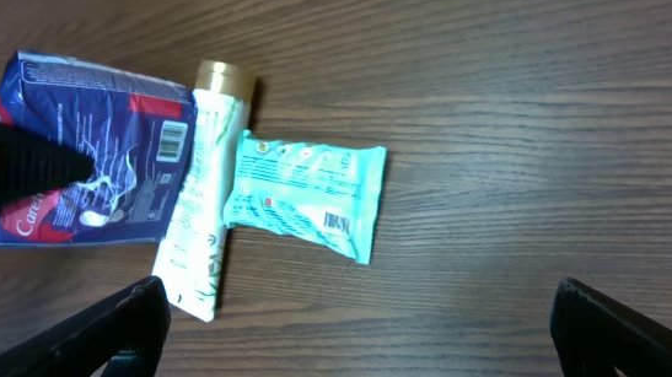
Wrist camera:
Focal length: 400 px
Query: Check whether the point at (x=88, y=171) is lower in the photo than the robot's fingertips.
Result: no
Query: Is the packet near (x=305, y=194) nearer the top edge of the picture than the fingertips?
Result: yes
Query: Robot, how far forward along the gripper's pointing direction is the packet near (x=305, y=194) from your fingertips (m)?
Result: 0.193
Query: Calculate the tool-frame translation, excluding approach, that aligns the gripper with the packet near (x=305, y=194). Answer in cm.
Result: left by 4.1, then down by 8.4
